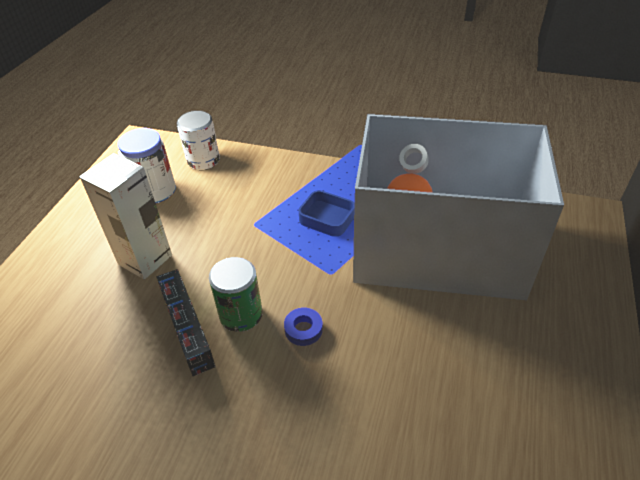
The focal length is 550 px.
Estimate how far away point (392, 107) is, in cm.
261.0
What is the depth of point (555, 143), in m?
2.378
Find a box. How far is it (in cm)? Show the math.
Location: (186, 323)
Edge pixels: (174, 326), (197, 318)
Span in the image = √((197 - 174)² + (326 - 318)²) = 24 px
Physical span ≈ 3.7 cm
Distance = focal length × physical span / span in the image = 550 × 3.7 / 24 = 84.8 cm
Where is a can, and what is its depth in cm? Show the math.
Location: (198, 140)
Edge pixels: (192, 111), (206, 169)
Span in the image = √((206 - 192)² + (169 - 111)²) = 60 px
Physical span ≈ 12.7 cm
Distance = focal length × physical span / span in the image = 550 × 12.7 / 60 = 116.4 cm
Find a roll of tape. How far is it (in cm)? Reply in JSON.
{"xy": [407, 152], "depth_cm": 94.5}
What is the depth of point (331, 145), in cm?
241.4
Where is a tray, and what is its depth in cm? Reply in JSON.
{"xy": [326, 213], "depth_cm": 110.2}
